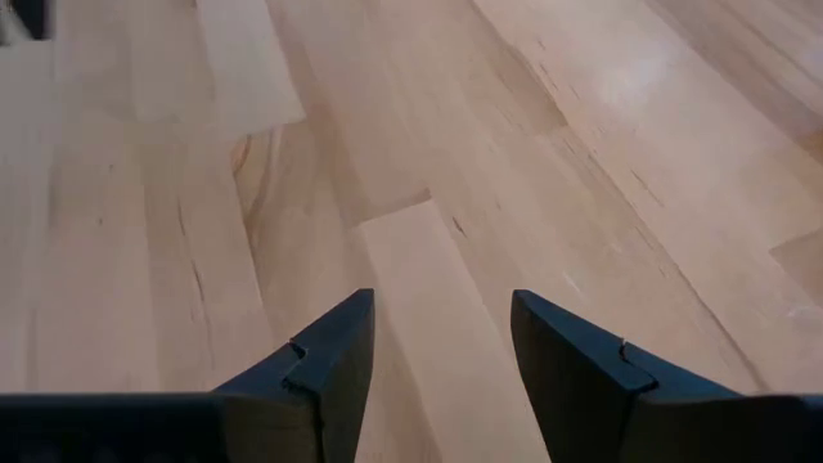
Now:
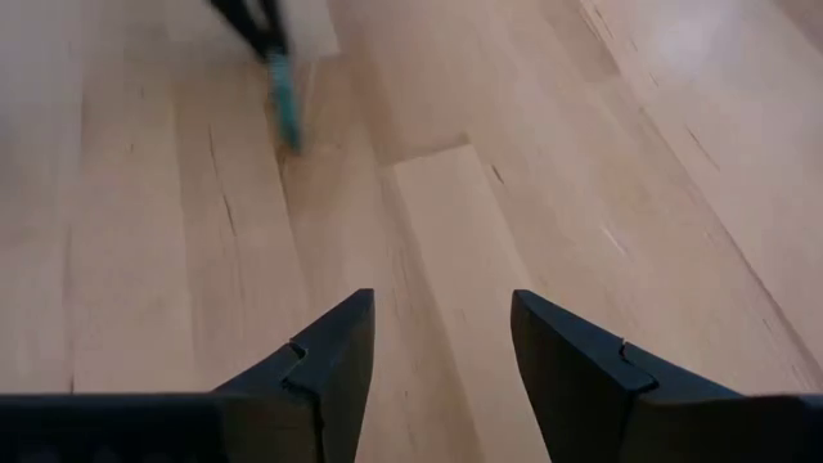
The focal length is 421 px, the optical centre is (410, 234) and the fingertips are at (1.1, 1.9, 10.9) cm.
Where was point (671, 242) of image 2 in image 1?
[627, 281]
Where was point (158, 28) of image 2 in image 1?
[128, 105]
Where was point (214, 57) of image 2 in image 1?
[181, 130]
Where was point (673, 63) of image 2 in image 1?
[616, 112]
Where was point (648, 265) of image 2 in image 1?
[607, 306]
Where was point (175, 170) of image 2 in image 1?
[144, 242]
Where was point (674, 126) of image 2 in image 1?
[622, 171]
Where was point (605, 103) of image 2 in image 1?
[555, 152]
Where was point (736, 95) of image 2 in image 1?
[676, 140]
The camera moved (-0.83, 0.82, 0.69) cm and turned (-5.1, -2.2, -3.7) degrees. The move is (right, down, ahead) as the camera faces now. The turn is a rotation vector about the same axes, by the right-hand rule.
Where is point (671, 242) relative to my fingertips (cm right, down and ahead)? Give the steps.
In image 1: (627, 281)
Lens distortion: small, but the point shifts too little to triangulate reliably
Depth by eye ≈ 17.9 cm
Right of the camera = (x − centre x) × depth ÷ focal length = (671 − 410) × 17.9 ÷ 421 = 11.1 cm
Down from the camera = (y − centre y) × depth ÷ focal length = (242 − 234) × 17.9 ÷ 421 = 0.3 cm
Offset = (right, down, depth) − fingertips = (11.1, 0.3, 17.9) − (1.1, 1.9, 10.9) = (10.0, -1.6, 7.0) cm
Would closing now pinch that exact spot? no
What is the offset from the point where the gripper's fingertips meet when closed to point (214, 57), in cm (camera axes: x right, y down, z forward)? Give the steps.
In image 1: (181, 130)
Lens distortion: small
Without the rotation = (181, 130) rotated by (5.1, 2.2, 3.7) degrees = (204, 77)
Parallax in y = 77 − 57 = 20 px
Pixels from centre = 77 − 234 = -157 px
Depth = (focal length × move down − pixels from centre × move ahead) ÷ parallax = (421 × 0.82 − (-157) × 0.69) ÷ 20 = (345.22 − (-108.33)) ÷ 20 = 453.55 ÷ 20 = 22.7 cm
Right of the camera = (x − centre x) × depth ÷ focal length = (214 − 410) × 22.7 ÷ 421 = -10.6 cm
Down from the camera = (y − centre y) × depth ÷ focal length = (57 − 234) × 22.7 ÷ 421 = -9.5 cm
Offset = (right, down, depth) − fingertips = (-10.6, -9.5, 22.7) − (1.1, 1.9, 10.9) = (-11.7, -11.4, 11.8) cm
Would closing now pinch that exact spot? no
